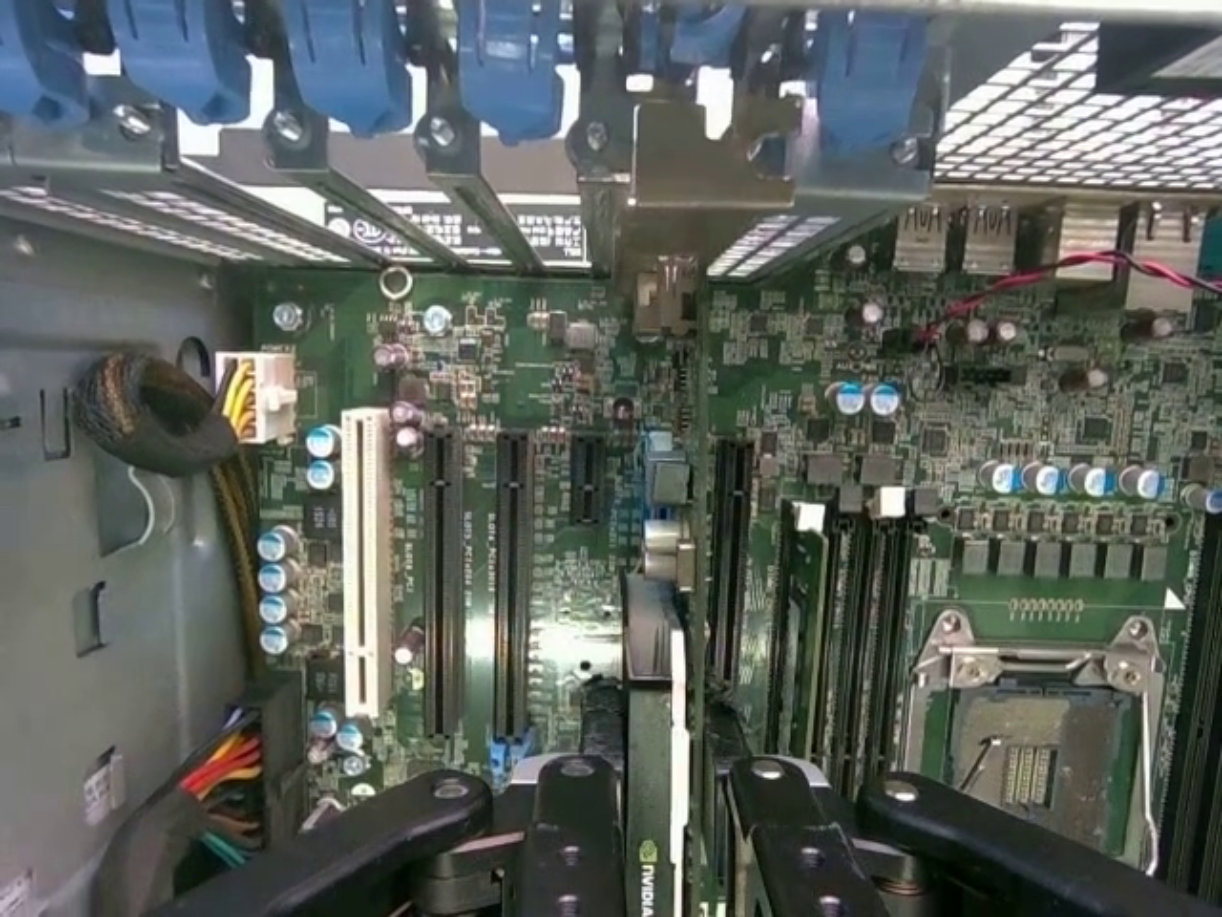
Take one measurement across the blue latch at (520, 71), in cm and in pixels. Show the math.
Real size ≈ 1.1 cm
Edge pixels: (458, 73), (556, 70)
Apparent size = √((556 - 458)² + (73 - 70)²) = 98 px
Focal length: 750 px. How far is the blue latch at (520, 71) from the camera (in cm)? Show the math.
Distance from the camera = focal length × real size / apparent size = 750 × 1.1 / 98 = 8.4 cm
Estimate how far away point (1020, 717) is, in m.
0.222
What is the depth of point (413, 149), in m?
0.100
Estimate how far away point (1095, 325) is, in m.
0.209
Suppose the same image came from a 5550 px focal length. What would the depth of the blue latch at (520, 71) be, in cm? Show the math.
Distance from the camera = focal length × real size / apparent size = 5550 × 1.1 / 98 = 62.3 cm
